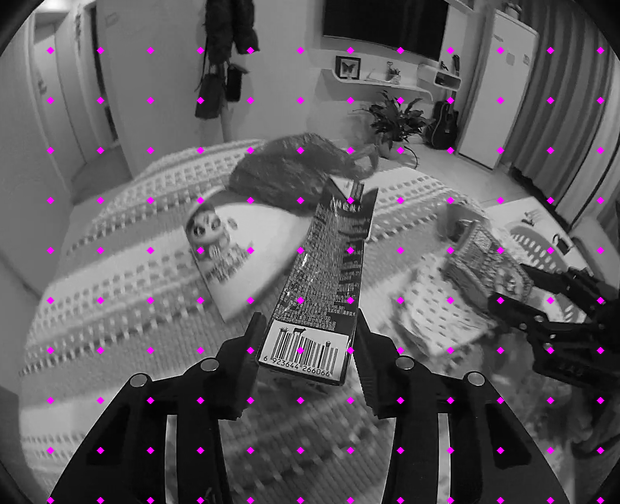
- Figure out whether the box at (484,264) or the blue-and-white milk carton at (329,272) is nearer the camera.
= blue-and-white milk carton
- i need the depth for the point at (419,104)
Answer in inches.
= 68.1
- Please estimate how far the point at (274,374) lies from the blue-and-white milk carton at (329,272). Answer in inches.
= 2.9
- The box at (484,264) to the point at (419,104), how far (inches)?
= 86.4
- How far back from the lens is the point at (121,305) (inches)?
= 5.9
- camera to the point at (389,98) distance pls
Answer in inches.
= 60.5
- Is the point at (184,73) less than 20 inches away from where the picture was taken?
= nope
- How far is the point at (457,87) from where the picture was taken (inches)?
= 59.6
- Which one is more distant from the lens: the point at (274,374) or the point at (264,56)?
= point at (264,56)
